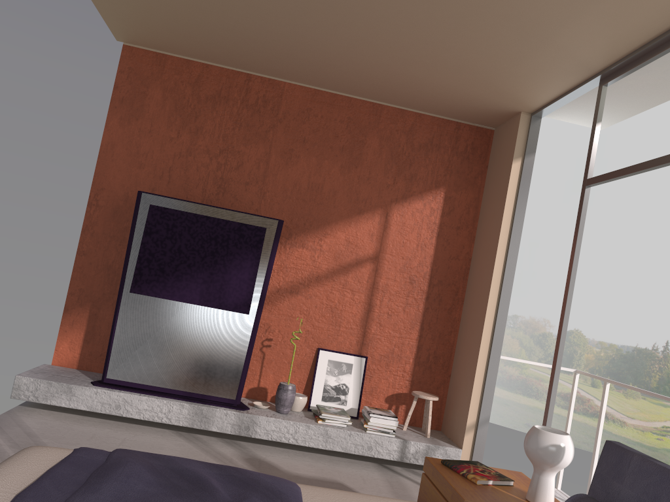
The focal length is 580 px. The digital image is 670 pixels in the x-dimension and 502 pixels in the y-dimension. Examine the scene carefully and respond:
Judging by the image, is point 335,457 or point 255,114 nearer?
point 335,457

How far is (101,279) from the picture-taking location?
16.5 ft

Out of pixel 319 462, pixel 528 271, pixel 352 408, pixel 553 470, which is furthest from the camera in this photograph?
pixel 528 271

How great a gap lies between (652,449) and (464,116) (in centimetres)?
1755

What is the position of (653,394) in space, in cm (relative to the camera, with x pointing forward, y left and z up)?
(394, -216, -98)

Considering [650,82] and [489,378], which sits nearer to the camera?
[650,82]

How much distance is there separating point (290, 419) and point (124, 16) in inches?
136

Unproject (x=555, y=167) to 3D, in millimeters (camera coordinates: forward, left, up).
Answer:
(21472, -8147, 3087)

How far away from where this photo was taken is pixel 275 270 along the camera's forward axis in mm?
5223

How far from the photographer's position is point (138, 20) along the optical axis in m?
4.60

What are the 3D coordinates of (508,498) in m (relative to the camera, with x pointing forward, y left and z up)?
(2.69, -0.80, -1.15)

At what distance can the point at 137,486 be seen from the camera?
1913 millimetres

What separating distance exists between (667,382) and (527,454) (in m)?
18.8

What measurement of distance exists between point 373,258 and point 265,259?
1.06 metres

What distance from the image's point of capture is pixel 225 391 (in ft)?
15.3

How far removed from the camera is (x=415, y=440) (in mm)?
4786

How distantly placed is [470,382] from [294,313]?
1.64m

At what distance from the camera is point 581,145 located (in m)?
21.1

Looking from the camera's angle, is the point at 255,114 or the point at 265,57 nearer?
the point at 265,57

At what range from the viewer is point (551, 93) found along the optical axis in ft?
14.7

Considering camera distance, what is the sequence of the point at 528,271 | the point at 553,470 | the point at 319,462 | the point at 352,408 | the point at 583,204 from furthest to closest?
the point at 528,271 → the point at 352,408 → the point at 319,462 → the point at 583,204 → the point at 553,470

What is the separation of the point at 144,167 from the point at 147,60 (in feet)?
3.16

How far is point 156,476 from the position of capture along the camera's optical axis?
6.67 feet
